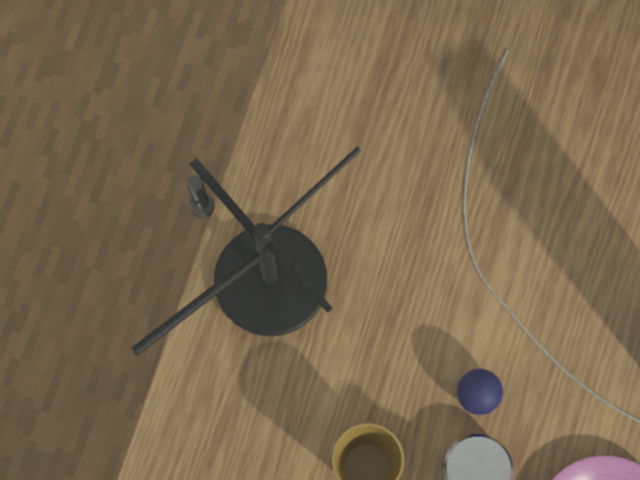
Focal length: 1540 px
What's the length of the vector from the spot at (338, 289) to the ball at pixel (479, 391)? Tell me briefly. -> Around 0.23 metres.
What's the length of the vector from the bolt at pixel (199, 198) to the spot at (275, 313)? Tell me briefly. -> Around 0.19 metres.
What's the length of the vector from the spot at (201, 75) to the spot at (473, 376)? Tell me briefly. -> Around 1.19 metres.
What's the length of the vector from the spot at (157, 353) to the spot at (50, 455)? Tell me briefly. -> Around 0.26 metres.
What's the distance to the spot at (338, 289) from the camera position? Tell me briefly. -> Somewhere near 1.94 metres.
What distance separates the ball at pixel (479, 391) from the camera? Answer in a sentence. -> It's 1.85 metres away.
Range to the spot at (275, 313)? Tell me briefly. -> Close to 1.92 metres.
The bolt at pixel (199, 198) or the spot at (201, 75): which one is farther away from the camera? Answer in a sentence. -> My answer is the spot at (201, 75).
